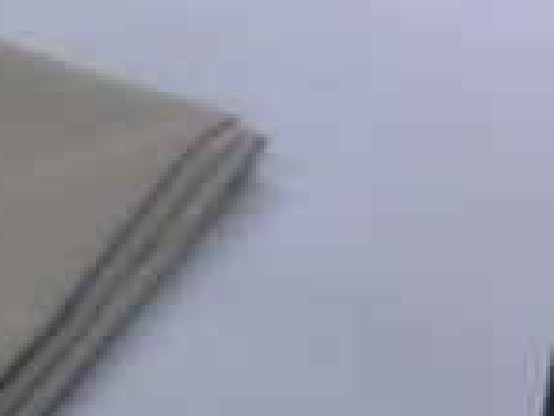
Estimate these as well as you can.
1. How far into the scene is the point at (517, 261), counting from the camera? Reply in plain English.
0.226 m from the camera.
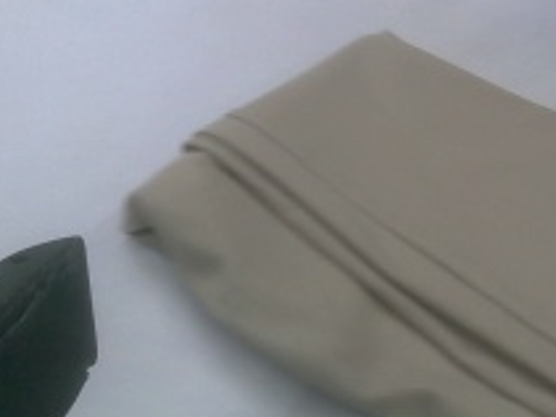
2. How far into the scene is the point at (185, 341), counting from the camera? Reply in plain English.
0.184 m from the camera.
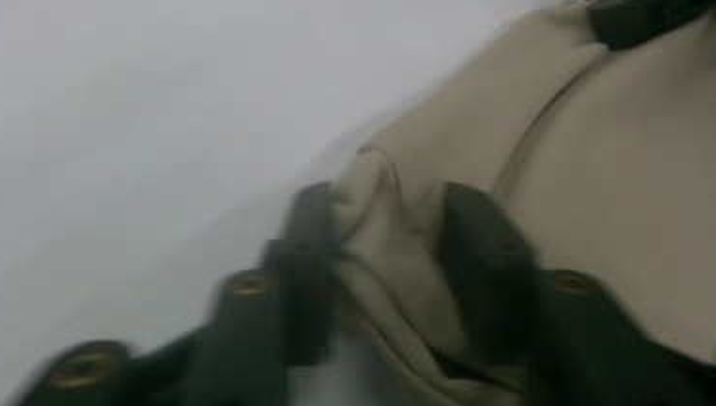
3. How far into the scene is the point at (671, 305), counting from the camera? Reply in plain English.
0.107 m from the camera.
